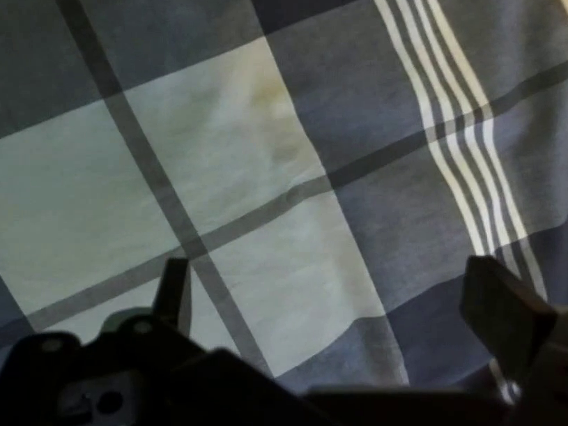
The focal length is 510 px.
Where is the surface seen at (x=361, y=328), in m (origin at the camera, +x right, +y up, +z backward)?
(0.041, -0.062, -0.280)

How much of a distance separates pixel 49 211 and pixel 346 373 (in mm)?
173

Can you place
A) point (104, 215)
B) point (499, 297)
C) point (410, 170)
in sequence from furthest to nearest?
point (410, 170)
point (104, 215)
point (499, 297)

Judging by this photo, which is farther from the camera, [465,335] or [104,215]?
[465,335]

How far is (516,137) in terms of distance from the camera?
294mm

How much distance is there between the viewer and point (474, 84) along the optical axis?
283 millimetres

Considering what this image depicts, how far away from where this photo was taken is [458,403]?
0.319 ft

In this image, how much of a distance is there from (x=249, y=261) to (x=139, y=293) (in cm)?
5.5

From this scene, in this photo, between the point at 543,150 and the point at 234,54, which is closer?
the point at 234,54

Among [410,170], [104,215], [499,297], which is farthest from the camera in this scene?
[410,170]

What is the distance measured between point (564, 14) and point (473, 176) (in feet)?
0.32

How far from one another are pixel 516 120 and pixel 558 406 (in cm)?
23.5

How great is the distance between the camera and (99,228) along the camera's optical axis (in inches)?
8.97

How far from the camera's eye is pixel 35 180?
8.54 inches

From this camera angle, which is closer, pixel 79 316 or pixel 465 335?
pixel 79 316

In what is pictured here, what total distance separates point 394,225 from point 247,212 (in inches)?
3.21

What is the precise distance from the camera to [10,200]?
0.21m

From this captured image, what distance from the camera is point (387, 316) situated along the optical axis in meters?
0.28

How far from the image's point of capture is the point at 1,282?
217mm

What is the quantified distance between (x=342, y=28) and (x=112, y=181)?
13.5 centimetres

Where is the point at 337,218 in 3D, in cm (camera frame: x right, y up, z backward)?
(2.7, -0.3, -26.7)

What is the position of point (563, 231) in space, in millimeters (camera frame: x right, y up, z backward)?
(160, -10, -313)

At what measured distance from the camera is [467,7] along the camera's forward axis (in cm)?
27.6
